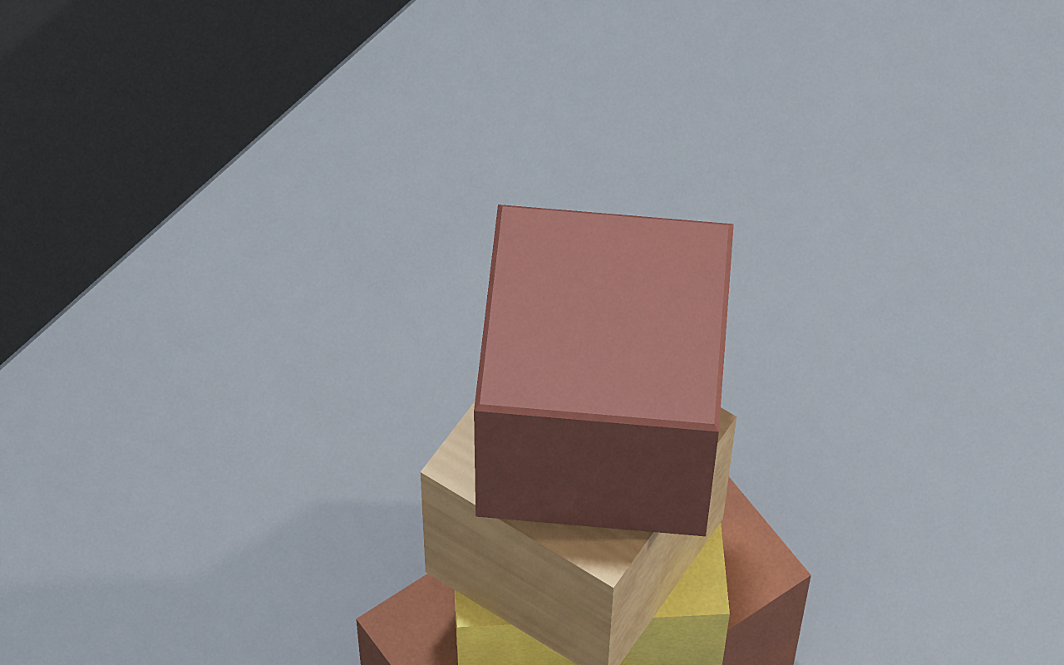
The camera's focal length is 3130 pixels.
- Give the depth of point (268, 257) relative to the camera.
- 72.7 cm
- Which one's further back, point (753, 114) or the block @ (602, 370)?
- point (753, 114)
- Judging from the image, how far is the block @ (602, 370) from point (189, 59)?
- 42.3 cm
